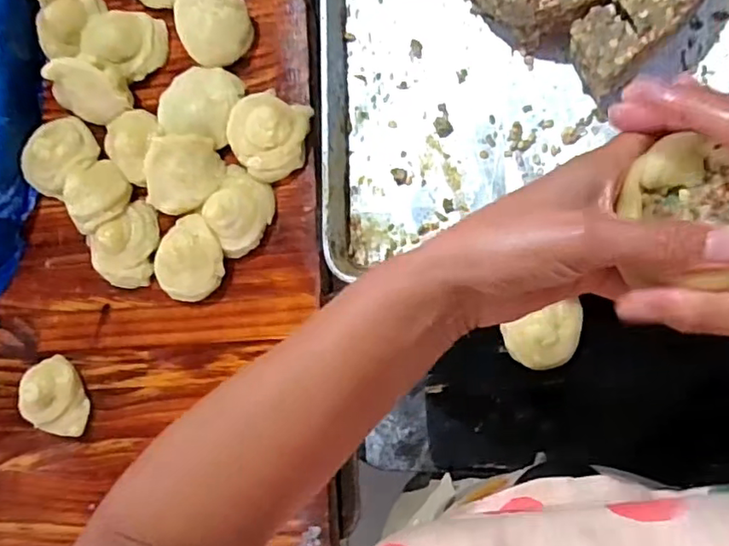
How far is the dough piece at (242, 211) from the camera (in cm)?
58.4
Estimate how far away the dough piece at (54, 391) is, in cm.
62.4
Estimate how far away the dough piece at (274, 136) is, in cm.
58.1
